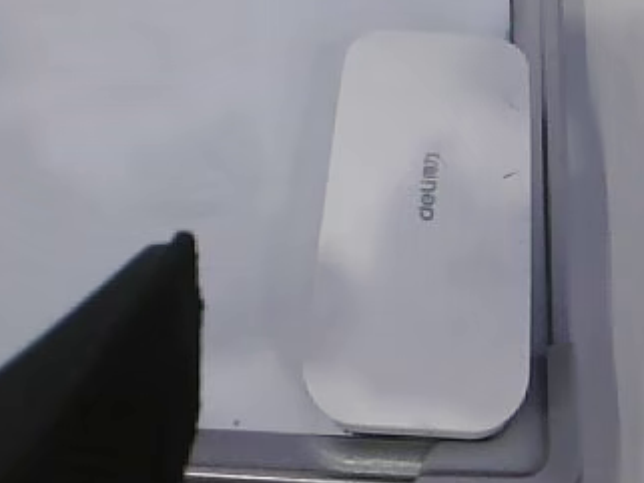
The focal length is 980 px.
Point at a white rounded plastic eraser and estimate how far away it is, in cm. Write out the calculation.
Position in the image: (420, 237)
Edge pixels: (320, 226), (530, 241)
Size in the image = √((530 - 320)² + (241 - 226)²) = 211 px
Real size ≈ 6.1 cm
Depth = focal length · real size / size in the image = 980 · 6.1 / 211 = 28.3 cm
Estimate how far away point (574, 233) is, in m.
0.331
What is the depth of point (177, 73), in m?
0.353
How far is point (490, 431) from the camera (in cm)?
26.4
